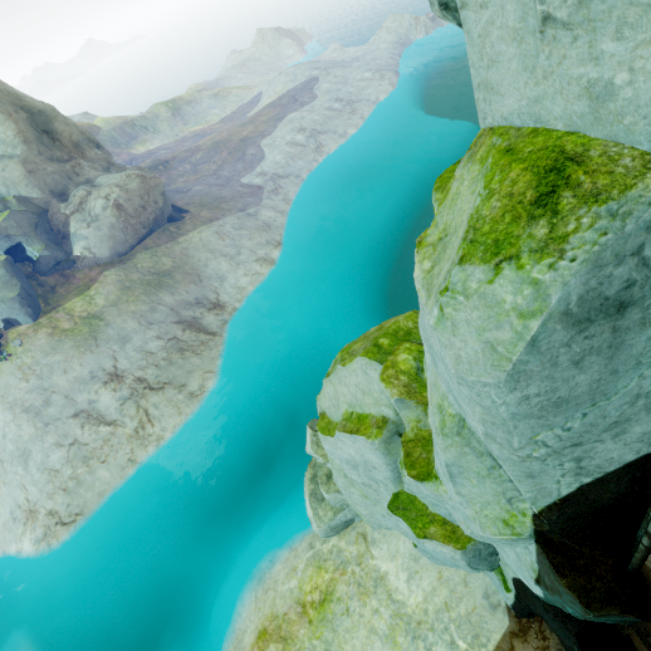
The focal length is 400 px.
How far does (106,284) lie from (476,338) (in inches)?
1157

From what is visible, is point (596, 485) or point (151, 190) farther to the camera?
point (151, 190)

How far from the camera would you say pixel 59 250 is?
27834mm

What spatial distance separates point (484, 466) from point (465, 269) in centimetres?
325

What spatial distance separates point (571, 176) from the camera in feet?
7.42

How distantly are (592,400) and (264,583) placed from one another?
16910mm

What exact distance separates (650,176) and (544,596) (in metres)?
8.38

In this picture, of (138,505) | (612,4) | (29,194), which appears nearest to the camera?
(612,4)

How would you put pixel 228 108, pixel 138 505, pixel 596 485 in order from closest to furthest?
pixel 596 485 → pixel 138 505 → pixel 228 108

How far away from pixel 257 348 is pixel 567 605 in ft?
75.3

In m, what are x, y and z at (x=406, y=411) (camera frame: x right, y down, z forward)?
(1.39, 1.45, 6.81)

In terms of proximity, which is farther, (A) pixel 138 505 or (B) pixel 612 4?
(A) pixel 138 505

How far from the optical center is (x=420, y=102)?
4968 cm

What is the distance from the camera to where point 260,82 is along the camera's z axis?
68.1m

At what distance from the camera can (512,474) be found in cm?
414

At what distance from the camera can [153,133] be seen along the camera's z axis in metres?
58.9

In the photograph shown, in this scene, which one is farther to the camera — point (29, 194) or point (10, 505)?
point (29, 194)

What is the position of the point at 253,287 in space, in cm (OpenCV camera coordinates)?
(-533, -292, 3039)

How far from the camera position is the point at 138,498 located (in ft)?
74.9

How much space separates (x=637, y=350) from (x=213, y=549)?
22569 mm

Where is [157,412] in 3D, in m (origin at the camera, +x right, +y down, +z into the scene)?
(-9.67, 5.02, 24.22)

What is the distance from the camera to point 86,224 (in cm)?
2823

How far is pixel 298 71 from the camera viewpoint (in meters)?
53.1
